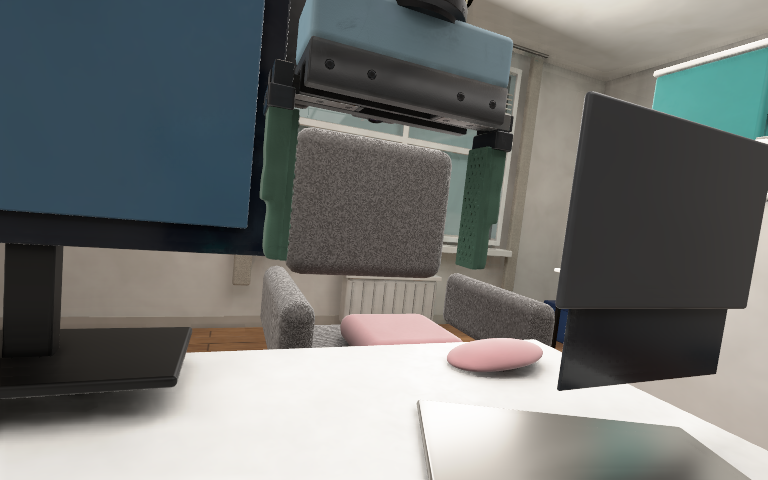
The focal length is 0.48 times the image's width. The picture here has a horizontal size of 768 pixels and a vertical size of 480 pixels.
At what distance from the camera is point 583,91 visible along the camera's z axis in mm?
4090

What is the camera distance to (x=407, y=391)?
0.614 m

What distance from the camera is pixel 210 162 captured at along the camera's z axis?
1.697 feet

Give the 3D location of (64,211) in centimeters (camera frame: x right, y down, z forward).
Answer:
(-39.1, -3.5, 46.4)

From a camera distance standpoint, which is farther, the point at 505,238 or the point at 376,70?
the point at 505,238

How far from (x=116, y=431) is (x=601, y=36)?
4052mm

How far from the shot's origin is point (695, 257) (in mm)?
541

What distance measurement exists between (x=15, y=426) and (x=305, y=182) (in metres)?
1.143

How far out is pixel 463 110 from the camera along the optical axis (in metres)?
0.203

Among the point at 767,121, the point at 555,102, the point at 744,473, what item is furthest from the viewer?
the point at 555,102

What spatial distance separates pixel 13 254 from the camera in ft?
1.525

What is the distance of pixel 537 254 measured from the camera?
410.3 centimetres

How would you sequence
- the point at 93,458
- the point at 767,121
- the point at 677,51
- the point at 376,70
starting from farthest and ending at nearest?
the point at 677,51
the point at 767,121
the point at 93,458
the point at 376,70

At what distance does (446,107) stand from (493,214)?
0.072 metres

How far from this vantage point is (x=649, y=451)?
1.619 feet

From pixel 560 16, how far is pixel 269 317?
3246 millimetres

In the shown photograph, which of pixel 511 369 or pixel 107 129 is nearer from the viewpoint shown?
pixel 107 129

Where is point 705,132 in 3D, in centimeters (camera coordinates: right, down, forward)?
(44.0, -14.7, 51.9)

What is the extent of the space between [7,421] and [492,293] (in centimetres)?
130.8

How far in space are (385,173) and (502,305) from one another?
70.2 cm

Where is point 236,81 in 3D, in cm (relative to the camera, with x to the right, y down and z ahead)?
(-20.1, -21.6, 51.8)

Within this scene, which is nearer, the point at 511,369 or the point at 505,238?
the point at 511,369

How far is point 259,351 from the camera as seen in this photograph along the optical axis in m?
0.712
